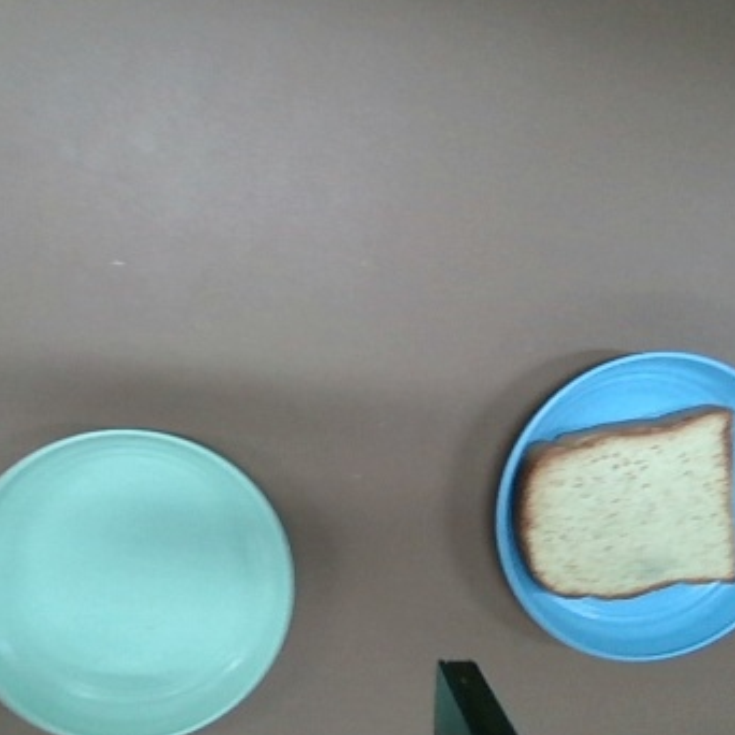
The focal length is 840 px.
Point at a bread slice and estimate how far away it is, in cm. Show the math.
Position in the image: (628, 503)
Edges: (519, 524), (731, 492)
Apparent size = √((731 − 519)² + (524 − 492)²) = 214 px
True size ≈ 13.8 cm
Depth = focal length × true size / apparent size = 840 × 13.8 / 214 = 54.2 cm
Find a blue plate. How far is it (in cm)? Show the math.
Position in the image: (660, 624)
Edges: (651, 353), (651, 658)
Apparent size = 658 − 353 = 305 px
True size ≈ 19.6 cm
Depth = focal length × true size / apparent size = 840 × 19.6 / 305 = 54.0 cm
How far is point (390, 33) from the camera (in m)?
0.49
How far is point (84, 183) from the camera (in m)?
0.49
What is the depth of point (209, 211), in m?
0.49
